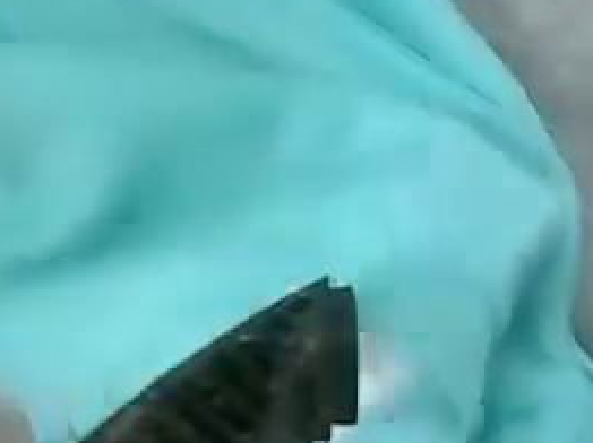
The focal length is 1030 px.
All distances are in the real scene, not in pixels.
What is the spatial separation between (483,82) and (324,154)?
31mm

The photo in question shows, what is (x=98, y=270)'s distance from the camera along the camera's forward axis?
19.5 centimetres

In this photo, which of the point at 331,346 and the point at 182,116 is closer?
the point at 331,346

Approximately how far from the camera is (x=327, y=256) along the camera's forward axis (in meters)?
0.19

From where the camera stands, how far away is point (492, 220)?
0.597ft

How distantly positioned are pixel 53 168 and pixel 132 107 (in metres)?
0.02

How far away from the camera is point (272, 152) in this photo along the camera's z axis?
0.18 m

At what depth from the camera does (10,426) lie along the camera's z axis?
9.03 inches

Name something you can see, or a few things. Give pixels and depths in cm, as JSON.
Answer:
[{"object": "teal shirt", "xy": [116, 120], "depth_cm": 18.4}]

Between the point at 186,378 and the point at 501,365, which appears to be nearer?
the point at 186,378

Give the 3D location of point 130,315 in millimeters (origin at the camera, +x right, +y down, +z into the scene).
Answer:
(-30, 17, 195)

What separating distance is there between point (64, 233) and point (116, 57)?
1.34 inches

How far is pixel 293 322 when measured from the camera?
0.12 metres

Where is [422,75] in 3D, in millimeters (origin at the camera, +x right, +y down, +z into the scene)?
(21, -25, 175)

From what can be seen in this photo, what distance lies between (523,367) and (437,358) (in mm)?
20

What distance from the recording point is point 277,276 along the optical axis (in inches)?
7.45

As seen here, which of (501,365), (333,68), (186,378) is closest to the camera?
(186,378)

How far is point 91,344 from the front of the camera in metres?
0.20
